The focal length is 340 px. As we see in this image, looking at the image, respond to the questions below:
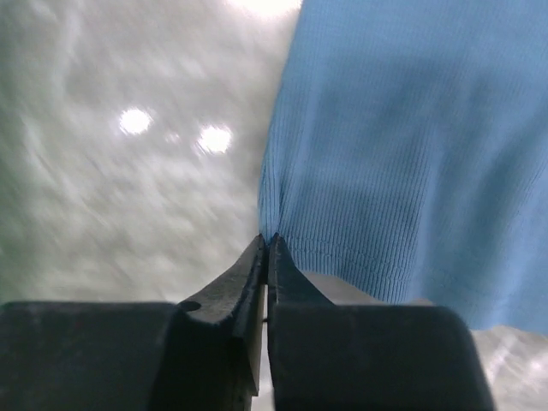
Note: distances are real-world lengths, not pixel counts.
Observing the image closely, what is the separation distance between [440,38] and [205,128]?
9.2 centimetres

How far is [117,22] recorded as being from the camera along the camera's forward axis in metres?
0.123

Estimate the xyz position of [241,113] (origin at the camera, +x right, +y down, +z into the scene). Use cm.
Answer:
(-1.5, -3.5, 13.1)

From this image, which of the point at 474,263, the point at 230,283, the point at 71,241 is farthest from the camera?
the point at 71,241

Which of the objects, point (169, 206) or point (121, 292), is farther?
point (121, 292)

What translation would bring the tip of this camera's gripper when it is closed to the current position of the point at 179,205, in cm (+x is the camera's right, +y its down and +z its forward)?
(-4.0, -1.7, 0.1)

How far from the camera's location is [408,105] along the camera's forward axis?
125mm

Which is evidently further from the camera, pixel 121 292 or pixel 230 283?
pixel 121 292

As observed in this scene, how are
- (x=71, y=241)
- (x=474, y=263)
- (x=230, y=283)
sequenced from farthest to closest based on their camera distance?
(x=71, y=241)
(x=474, y=263)
(x=230, y=283)

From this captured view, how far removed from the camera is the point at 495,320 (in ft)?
0.499

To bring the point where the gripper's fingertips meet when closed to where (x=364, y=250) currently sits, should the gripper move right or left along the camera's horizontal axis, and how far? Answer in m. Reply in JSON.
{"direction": "right", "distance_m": 0.041}

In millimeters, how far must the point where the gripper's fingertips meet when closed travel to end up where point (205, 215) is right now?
32

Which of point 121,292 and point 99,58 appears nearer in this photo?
point 99,58

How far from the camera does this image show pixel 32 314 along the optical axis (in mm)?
33

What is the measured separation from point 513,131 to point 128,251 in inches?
6.79

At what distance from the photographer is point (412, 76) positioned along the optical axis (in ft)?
0.398

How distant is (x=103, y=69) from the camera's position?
0.130 m

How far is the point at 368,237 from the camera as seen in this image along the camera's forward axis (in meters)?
0.143

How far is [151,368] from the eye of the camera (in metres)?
0.030

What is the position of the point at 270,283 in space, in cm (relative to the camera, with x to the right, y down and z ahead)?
(-0.3, 2.2, 9.3)

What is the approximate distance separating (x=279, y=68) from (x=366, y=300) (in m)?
0.111

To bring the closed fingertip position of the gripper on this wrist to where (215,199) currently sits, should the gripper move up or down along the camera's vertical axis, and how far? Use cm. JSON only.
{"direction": "up", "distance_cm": 2.1}

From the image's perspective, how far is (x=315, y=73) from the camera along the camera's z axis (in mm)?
122

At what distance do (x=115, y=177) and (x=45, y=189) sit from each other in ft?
0.118

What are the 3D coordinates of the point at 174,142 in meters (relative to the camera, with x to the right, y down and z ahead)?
(-0.044, -0.025, 0.139)

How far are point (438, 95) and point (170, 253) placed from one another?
0.133 meters

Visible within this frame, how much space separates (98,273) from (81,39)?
0.108 meters
